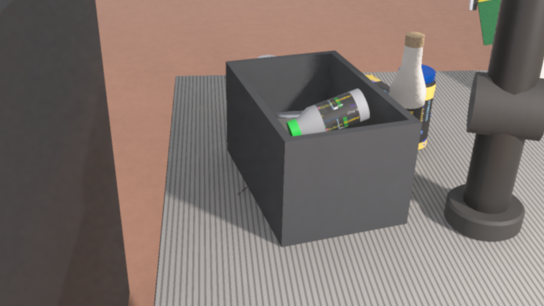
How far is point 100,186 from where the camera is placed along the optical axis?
1.36m

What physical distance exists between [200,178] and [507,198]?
0.48m

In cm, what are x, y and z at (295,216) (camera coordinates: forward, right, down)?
(88.3, 3.2, 8.8)

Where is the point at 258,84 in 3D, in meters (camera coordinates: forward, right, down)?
(1.092, -0.024, -0.118)

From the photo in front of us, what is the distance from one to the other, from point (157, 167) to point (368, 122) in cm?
147.8

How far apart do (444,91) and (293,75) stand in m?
0.45

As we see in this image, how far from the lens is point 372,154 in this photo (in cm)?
87.4

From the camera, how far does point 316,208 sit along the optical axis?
88.8 centimetres

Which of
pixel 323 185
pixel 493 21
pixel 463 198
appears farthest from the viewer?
pixel 493 21

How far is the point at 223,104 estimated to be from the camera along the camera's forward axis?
1.32 metres

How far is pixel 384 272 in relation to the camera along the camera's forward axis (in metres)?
0.86

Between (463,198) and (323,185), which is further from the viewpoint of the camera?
(463,198)

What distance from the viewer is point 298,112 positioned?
103.0 cm

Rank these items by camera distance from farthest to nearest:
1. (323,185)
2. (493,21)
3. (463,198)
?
1. (493,21)
2. (463,198)
3. (323,185)

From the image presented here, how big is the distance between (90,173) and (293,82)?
0.45m

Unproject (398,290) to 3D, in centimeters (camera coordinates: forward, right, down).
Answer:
(82.7, 16.5, 17.9)

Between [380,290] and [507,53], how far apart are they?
1.142 ft

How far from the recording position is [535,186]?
1.06 m

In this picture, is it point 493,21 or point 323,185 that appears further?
point 493,21

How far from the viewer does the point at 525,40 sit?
80.7cm

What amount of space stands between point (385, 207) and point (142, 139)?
1770 mm

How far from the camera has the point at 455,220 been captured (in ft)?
3.07
